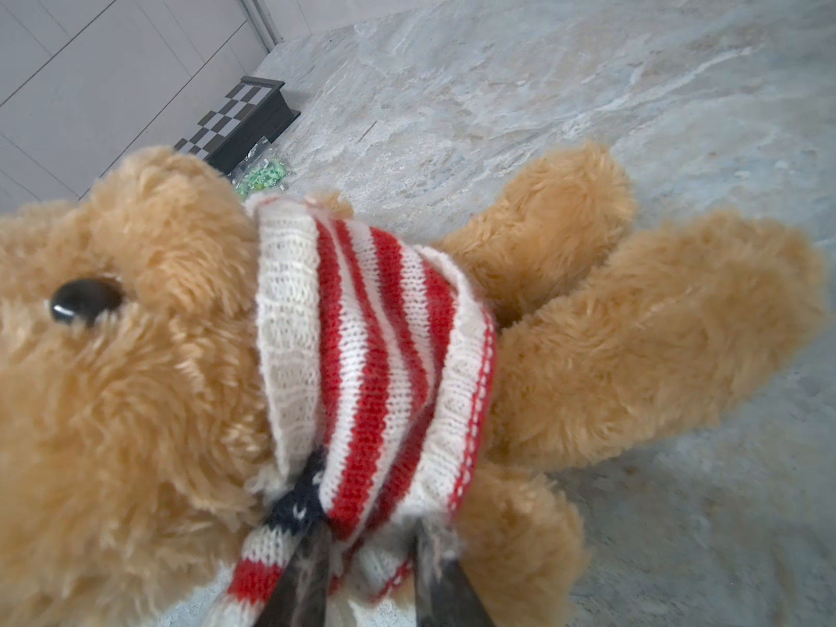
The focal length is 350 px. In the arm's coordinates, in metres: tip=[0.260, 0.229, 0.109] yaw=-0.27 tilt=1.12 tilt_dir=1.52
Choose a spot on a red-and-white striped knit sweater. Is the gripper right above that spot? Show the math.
Red-and-white striped knit sweater: at (375, 321)
Spot straight below the gripper: (361, 538)
Error right in the picture ≈ 0.018 m
Error up in the picture ≈ 0.039 m
Picture right, in the arm's axes = (cos(yaw), sin(yaw)) = (cos(-0.27), sin(-0.27)) = (0.964, -0.267)
Picture up, in the arm's axes = (-sin(yaw), cos(yaw)) = (0.267, 0.964)
Move = error right × picture right + error up × picture up = 0.018 × (0.964, -0.267) + 0.039 × (0.267, 0.964) = (0.028, 0.033) m
Goal = tip + move = (0.260, 0.229) + (0.028, 0.033) = (0.288, 0.262) m
Distance to move = √(0.028² + 0.033²) = 0.043 m
Lined up (within 0.02 m)? 0.043 ≥ 0.02, so no
